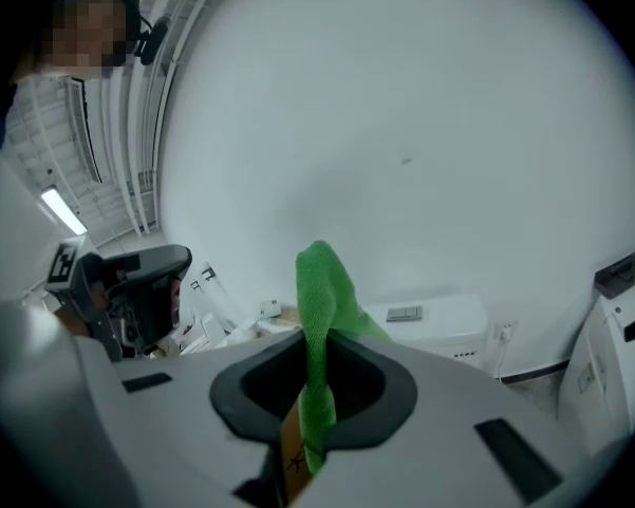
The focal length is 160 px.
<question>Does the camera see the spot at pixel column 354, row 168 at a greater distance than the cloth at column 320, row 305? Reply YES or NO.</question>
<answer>YES</answer>
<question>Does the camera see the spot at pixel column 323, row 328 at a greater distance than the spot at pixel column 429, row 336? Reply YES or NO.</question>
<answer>NO</answer>
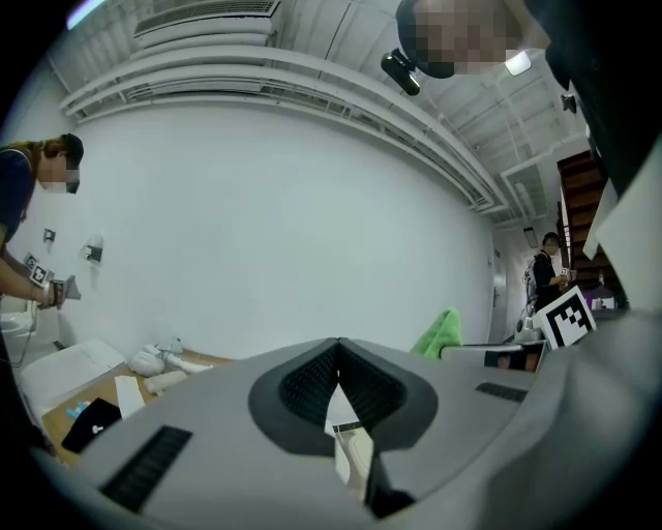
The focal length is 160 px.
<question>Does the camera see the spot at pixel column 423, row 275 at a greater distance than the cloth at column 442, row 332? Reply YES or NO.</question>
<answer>YES</answer>
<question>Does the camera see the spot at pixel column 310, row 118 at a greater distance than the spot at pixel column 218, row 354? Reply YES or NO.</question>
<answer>YES</answer>
